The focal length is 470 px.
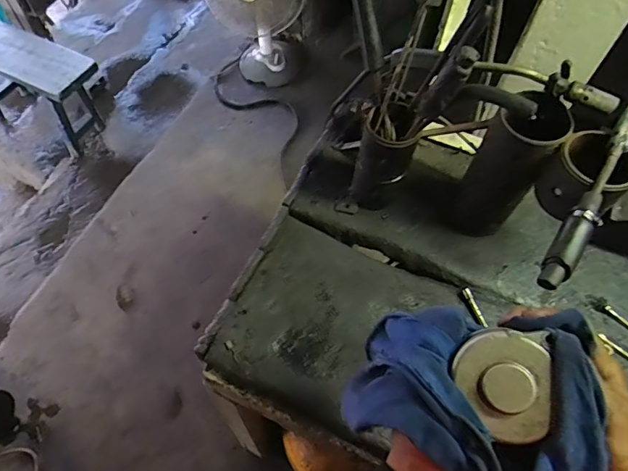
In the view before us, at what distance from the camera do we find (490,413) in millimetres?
343

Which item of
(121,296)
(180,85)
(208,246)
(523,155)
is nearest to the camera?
(523,155)

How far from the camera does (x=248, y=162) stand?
2021mm

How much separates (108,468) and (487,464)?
4.590 ft

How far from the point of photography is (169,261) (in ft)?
5.911

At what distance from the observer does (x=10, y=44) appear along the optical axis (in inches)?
83.29

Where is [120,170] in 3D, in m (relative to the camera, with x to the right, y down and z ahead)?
(-1.014, -0.339, 2.386)

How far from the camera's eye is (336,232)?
2.688 feet

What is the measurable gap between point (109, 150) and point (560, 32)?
85.76 inches

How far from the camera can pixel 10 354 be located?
1.585 meters

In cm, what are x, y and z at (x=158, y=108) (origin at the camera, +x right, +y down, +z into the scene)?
(-90.9, -74.1, 266.8)

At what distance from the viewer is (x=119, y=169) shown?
2.387 m

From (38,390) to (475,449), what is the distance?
1.605 meters

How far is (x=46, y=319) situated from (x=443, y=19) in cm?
164.2

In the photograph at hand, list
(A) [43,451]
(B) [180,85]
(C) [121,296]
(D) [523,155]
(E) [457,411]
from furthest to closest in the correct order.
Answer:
(B) [180,85] > (C) [121,296] > (A) [43,451] > (D) [523,155] > (E) [457,411]

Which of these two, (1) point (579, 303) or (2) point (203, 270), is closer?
(1) point (579, 303)

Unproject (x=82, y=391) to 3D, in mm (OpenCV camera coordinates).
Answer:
(-770, 520, 1511)

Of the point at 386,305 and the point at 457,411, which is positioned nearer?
the point at 457,411

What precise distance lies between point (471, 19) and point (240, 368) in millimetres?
545

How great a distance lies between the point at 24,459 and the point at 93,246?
2.463 feet

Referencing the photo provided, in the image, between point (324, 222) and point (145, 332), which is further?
point (145, 332)

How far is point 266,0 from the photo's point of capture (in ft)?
6.958

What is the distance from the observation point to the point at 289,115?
2.173 meters
